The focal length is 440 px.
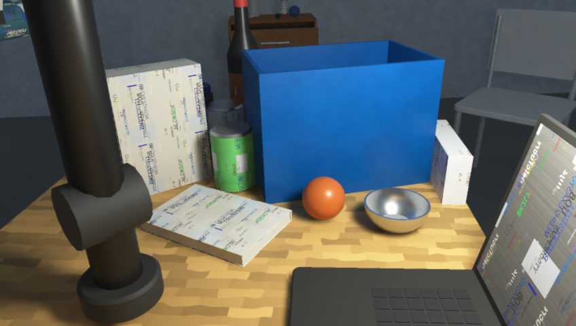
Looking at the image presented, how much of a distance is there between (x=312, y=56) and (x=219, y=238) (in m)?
0.41

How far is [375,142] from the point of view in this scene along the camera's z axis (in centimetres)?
73.2

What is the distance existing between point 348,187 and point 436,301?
288 mm

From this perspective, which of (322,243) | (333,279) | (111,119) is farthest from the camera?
(322,243)

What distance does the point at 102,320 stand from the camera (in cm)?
49.3

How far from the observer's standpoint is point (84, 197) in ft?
1.45

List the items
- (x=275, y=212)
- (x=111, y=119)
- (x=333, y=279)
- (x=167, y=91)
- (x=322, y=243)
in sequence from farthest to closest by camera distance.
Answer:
(x=167, y=91) > (x=275, y=212) > (x=322, y=243) > (x=333, y=279) > (x=111, y=119)

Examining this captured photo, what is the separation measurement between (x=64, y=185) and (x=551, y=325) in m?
0.48

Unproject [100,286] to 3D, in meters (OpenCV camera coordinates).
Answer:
(-0.214, 0.141, 0.500)

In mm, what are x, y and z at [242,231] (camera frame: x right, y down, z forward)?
(-66, 99, 628)

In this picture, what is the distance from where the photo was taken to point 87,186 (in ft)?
1.45

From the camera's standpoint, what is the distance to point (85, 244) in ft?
1.47

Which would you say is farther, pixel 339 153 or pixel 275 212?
pixel 339 153

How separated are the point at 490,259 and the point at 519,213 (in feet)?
0.24

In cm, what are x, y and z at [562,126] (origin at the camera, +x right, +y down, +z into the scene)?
(26.6, -3.5, 42.6)

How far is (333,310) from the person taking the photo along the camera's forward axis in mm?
493

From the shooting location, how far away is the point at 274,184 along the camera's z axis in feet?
2.36

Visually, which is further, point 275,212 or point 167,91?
point 167,91

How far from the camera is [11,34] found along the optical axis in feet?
2.07

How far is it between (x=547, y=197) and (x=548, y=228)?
0.03m

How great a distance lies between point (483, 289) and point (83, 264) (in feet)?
1.70

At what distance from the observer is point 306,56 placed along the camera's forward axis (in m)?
0.84

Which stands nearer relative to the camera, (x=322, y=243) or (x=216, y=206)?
(x=322, y=243)
